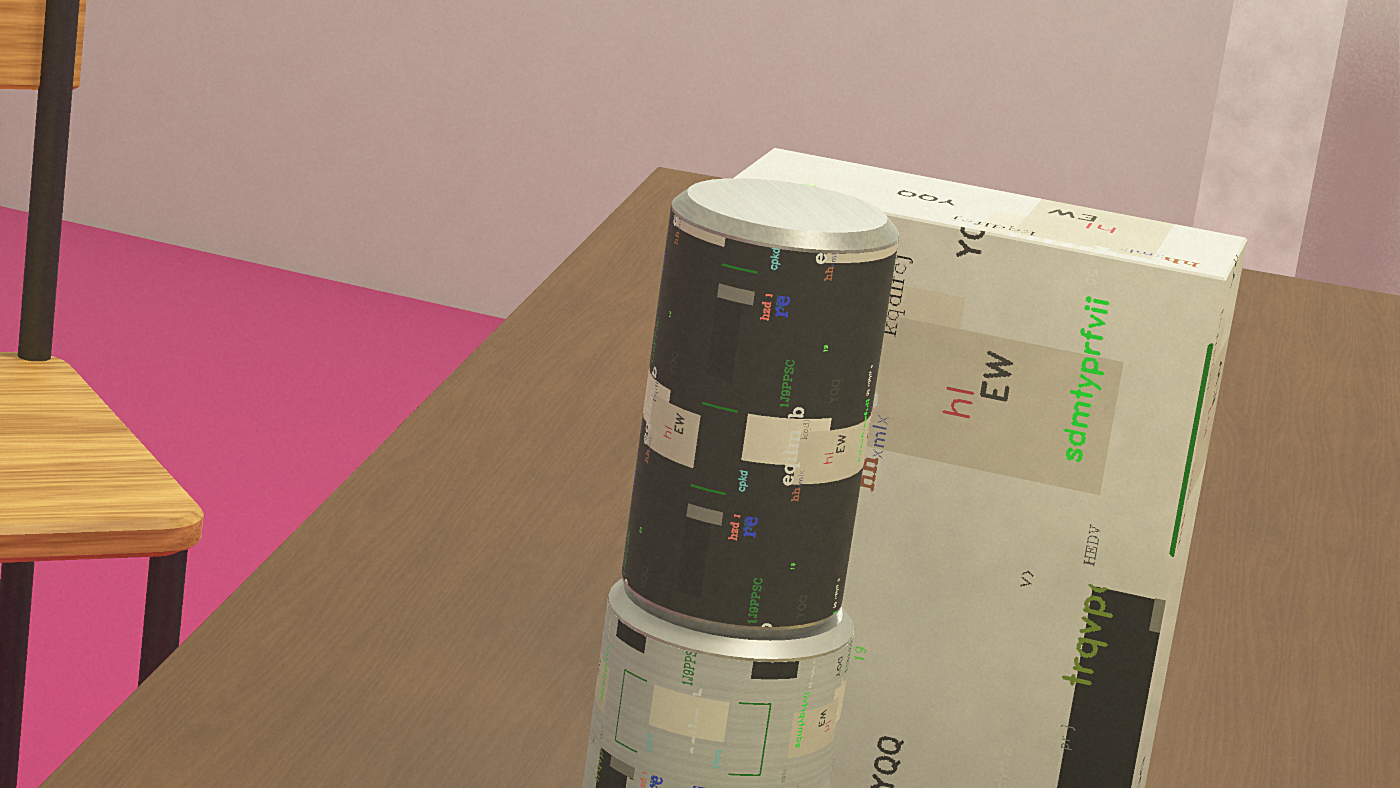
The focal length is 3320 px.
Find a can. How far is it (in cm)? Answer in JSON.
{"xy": [758, 405], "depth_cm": 93.5}
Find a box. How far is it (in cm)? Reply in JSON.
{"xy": [1023, 482], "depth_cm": 107.7}
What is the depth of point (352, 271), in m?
4.856
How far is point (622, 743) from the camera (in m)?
0.977
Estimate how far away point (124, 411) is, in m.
4.163
